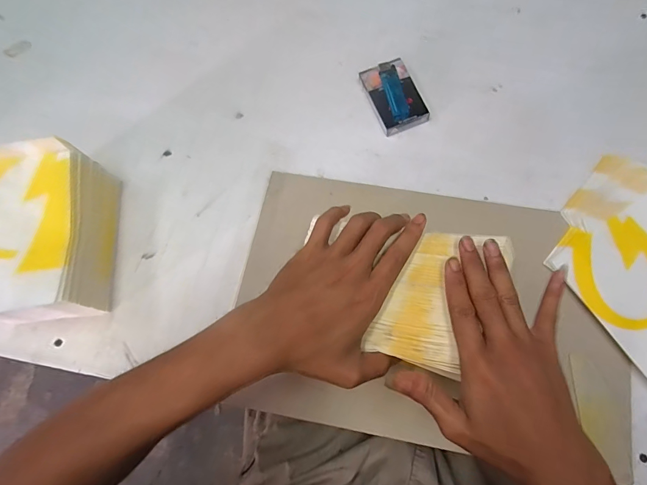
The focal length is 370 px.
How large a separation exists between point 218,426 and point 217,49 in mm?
1005

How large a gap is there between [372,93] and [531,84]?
22.5 cm

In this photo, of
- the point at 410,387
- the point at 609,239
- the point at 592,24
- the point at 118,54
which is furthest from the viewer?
the point at 118,54

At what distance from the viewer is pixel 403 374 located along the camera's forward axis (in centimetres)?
27.4

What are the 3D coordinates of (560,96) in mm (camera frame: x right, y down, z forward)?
(332, -204, 475)

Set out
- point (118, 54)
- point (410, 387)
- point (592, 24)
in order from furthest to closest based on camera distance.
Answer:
1. point (118, 54)
2. point (592, 24)
3. point (410, 387)

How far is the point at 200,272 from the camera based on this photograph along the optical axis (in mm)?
474

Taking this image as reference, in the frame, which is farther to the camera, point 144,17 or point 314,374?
point 144,17

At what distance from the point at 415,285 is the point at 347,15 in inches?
18.02

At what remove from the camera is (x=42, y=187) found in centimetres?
45.6

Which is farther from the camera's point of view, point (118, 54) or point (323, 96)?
point (118, 54)

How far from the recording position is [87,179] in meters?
0.473

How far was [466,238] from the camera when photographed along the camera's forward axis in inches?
11.87

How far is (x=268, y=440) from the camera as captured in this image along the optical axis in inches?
20.16

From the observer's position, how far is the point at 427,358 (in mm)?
294

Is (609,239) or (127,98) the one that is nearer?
(609,239)

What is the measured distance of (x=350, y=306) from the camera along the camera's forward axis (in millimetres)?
283

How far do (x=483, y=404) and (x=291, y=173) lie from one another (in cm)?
35.6

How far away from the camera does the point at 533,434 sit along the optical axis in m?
0.241

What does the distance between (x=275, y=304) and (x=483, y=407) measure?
0.560ft

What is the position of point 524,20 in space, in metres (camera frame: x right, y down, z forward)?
(0.297, -0.326, 0.506)

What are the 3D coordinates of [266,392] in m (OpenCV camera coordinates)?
(-0.061, 0.168, 0.420)

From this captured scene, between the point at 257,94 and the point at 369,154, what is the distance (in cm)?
19.0
